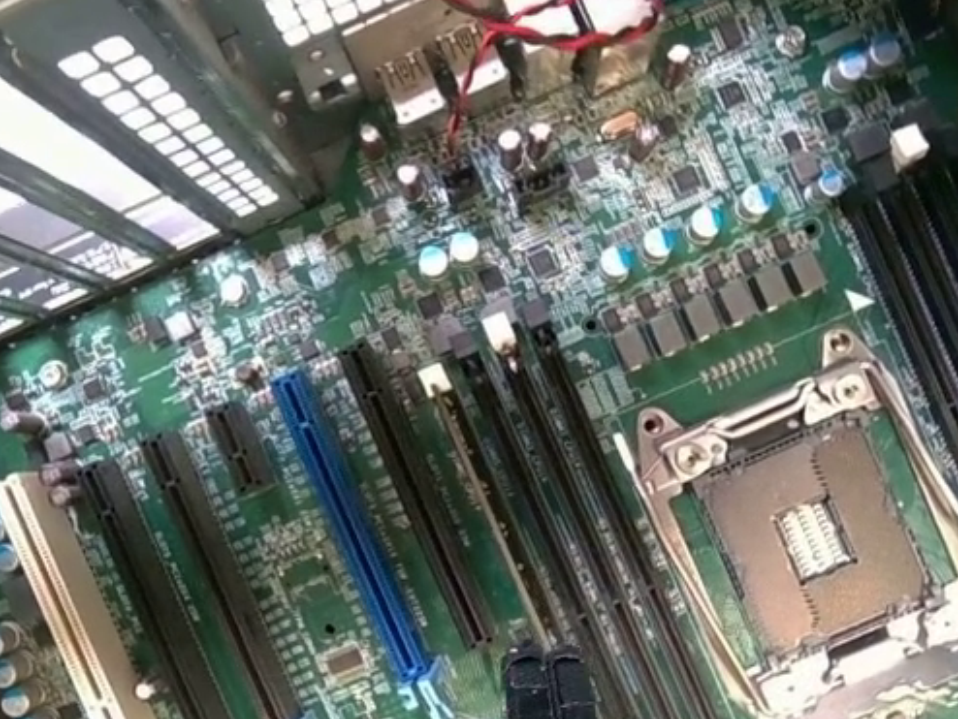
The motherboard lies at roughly 21.8 cm from the camera.
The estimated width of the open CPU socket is 7.8 cm.
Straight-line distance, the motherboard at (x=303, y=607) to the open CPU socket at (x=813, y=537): 14.4 cm.
